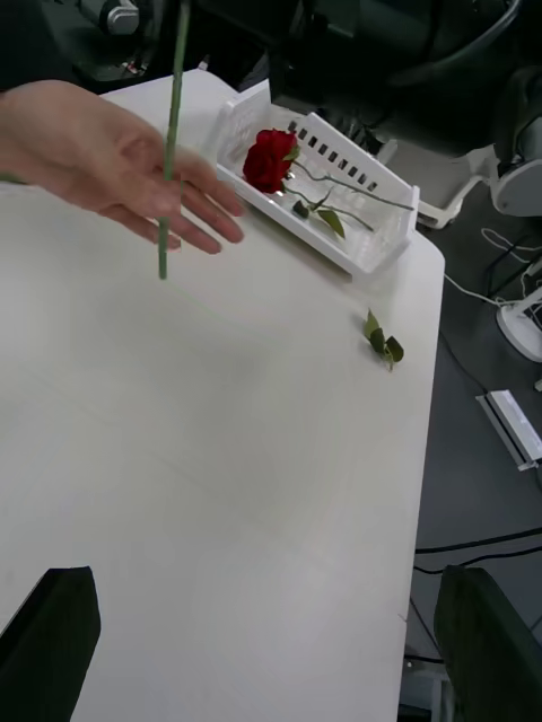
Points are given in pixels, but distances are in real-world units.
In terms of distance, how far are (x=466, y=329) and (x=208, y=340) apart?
2.507 m

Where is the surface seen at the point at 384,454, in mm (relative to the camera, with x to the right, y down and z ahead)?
(151, 121, 577)

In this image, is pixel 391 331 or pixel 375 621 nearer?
pixel 375 621

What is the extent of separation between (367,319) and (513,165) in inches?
17.40

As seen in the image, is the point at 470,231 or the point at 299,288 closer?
the point at 299,288

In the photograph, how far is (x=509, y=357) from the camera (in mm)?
2755

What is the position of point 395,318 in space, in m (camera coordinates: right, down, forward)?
(0.227, -0.076, 0.790)

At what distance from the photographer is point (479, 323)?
281.8 centimetres

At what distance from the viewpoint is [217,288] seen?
602mm

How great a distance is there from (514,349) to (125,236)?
289.4 cm

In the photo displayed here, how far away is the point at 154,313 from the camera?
52.3cm

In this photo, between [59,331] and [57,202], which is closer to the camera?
[59,331]

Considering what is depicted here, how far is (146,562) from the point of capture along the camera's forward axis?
0.364 m

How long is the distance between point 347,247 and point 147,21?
2257 millimetres

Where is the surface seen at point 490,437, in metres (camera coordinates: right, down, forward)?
(1.084, 0.372, 2.152)

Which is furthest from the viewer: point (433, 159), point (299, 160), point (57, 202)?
point (433, 159)

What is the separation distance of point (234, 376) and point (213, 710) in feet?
1.035

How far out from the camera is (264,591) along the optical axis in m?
0.399

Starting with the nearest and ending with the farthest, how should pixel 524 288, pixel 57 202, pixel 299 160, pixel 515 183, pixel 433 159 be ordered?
1. pixel 515 183
2. pixel 57 202
3. pixel 299 160
4. pixel 433 159
5. pixel 524 288

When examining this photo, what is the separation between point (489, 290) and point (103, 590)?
3353mm

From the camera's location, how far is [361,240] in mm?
878

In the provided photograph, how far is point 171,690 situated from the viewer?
0.323 meters

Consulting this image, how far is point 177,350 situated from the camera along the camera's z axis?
0.508 meters
